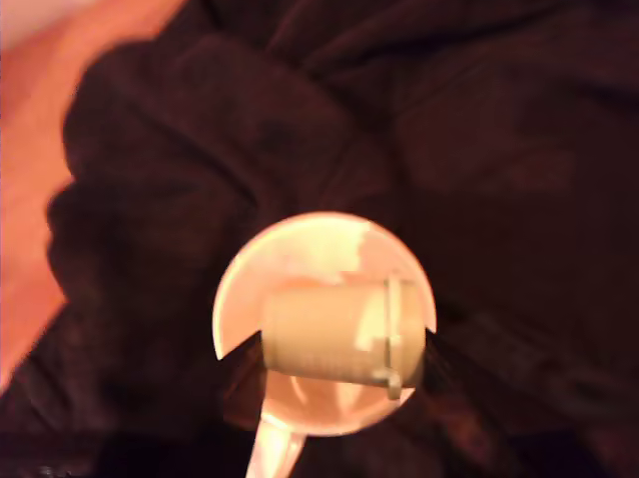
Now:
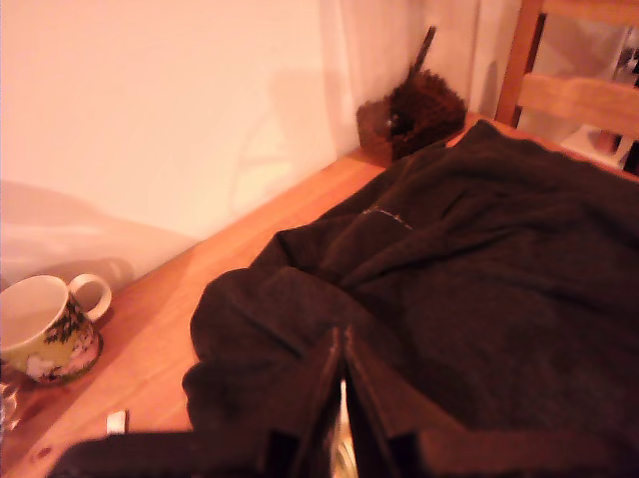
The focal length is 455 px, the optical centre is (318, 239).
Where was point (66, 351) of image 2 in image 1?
out of view
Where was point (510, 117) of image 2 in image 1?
out of view
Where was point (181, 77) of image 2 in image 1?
out of view
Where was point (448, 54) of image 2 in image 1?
out of view
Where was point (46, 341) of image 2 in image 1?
out of view
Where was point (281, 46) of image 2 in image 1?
out of view
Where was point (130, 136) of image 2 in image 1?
out of view
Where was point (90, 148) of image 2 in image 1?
out of view
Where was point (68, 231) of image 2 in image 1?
out of view
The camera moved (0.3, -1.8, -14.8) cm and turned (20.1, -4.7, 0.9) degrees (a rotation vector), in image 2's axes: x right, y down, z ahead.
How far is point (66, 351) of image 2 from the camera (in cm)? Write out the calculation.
Match in image 1: out of view, so can't triangulate
Estimated depth ≈ 40.7 cm
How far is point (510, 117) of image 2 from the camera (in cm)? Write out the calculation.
Match in image 1: out of view, so can't triangulate
Estimated depth ≈ 65.8 cm
